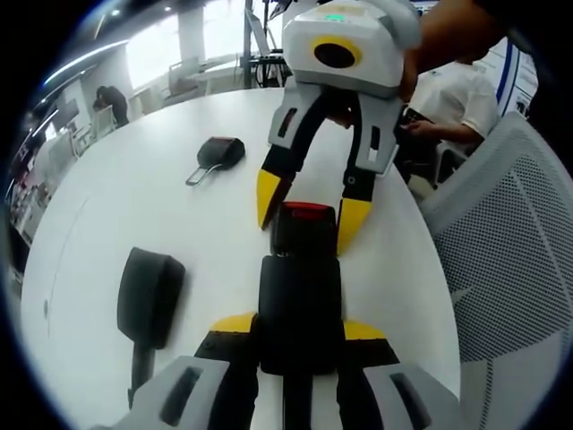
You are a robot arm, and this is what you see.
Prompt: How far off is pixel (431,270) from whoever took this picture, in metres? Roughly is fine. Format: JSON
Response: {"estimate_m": 0.14}

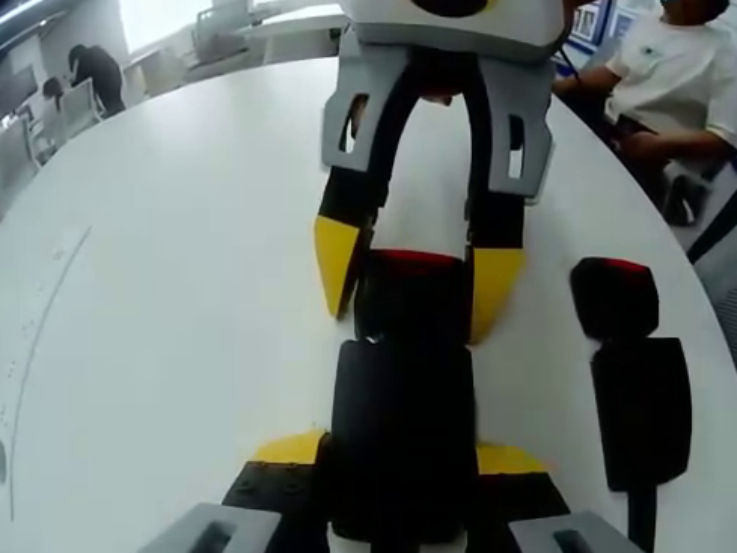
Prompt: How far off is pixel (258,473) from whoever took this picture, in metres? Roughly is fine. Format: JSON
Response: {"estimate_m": 0.08}

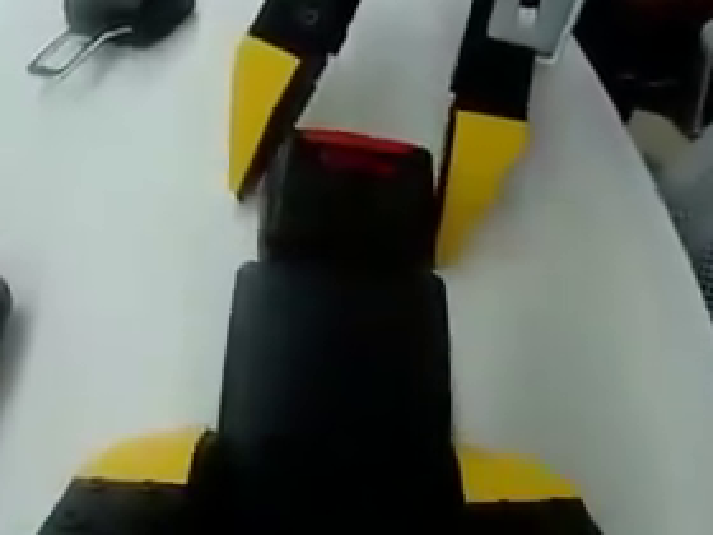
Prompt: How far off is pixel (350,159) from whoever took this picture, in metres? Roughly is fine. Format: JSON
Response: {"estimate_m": 0.15}

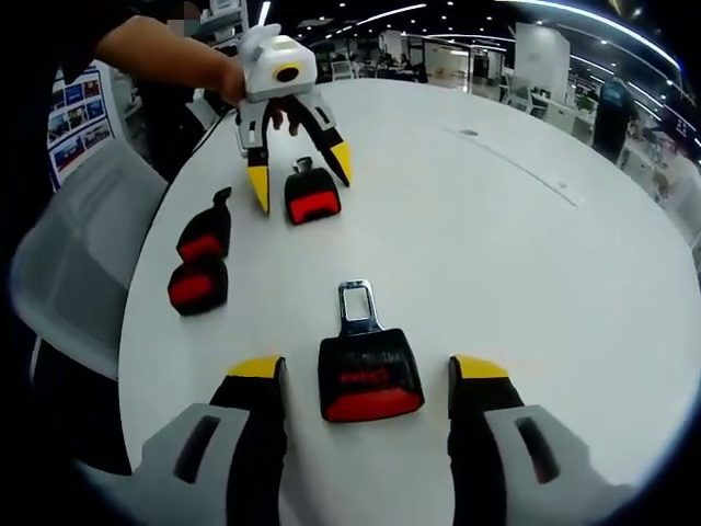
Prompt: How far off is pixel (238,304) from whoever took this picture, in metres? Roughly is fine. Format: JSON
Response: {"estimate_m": 0.17}

